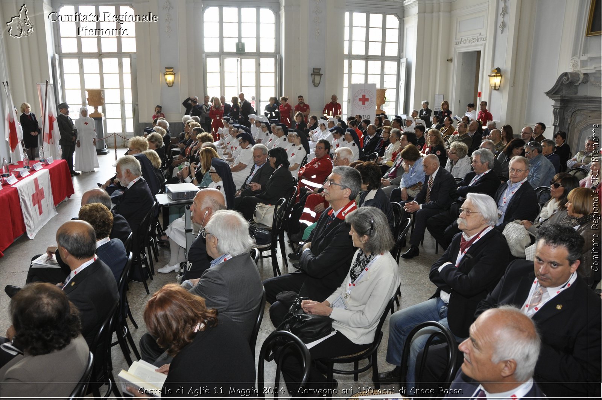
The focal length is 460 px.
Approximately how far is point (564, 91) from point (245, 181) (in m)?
7.34

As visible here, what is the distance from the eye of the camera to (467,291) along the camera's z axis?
2.78m

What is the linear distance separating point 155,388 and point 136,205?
304 centimetres

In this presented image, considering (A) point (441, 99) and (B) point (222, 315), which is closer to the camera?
(B) point (222, 315)

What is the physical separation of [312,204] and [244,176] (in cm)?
233

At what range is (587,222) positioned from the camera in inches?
129

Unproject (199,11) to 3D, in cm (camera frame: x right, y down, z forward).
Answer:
(-344, -640, 1562)

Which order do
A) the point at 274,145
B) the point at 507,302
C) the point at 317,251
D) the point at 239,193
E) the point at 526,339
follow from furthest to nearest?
1. the point at 274,145
2. the point at 239,193
3. the point at 317,251
4. the point at 507,302
5. the point at 526,339

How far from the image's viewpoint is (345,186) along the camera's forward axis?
11.5ft

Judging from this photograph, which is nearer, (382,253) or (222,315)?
(222,315)

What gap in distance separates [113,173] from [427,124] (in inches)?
376

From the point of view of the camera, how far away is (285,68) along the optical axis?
16.1 metres

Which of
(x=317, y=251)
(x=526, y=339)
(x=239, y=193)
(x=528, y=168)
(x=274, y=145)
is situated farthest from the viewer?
(x=274, y=145)

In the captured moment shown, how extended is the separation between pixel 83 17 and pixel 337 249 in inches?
599

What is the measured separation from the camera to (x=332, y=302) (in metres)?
3.00

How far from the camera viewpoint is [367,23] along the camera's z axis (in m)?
17.3

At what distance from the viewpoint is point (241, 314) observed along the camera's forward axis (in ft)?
8.13

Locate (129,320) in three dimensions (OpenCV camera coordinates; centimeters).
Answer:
(-149, 105, 401)

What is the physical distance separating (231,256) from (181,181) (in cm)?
480

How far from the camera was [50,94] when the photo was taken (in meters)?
10.1

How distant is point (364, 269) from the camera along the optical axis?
9.09 feet

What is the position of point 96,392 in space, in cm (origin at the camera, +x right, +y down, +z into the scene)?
(-112, 106, 254)

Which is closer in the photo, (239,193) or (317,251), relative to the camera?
(317,251)
